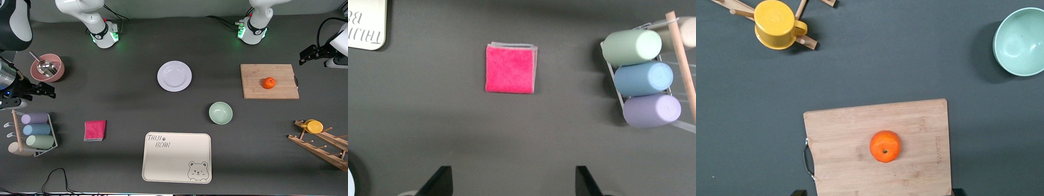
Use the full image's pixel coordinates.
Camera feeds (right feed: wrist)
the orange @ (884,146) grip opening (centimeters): 6.8
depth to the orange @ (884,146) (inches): 20.4
